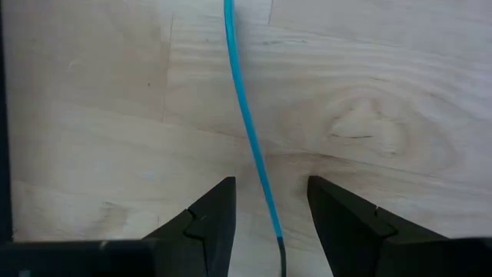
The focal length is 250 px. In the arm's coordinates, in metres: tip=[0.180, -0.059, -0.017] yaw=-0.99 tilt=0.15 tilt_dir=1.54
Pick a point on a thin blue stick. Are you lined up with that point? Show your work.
Thin blue stick: pixel (244, 115)
Going straight down, the gripper lands at: (271, 184)
Gap right in the picture ≈ -0.011 m
Gap up in the picture ≈ 0.031 m
Picture right, in the arm's axes = (cos(yaw), sin(yaw)) = (cos(-0.99), sin(-0.99)) = (0.549, -0.836)
Picture up, in the arm's axes = (-sin(yaw), cos(yaw)) = (0.836, 0.549)
Move = gap right · picture right + gap up · picture up = -0.011 · (0.549, -0.836) + 0.031 · (0.836, 0.549) = (0.020, 0.026) m
Goal = tip + move = (0.180, -0.059) + (0.020, 0.026) = (0.200, -0.033) m
Length of the move = √(0.020² + 0.026²) = 0.033 m
Lined up (within 0.02 m)? 0.033 ≥ 0.02, so no
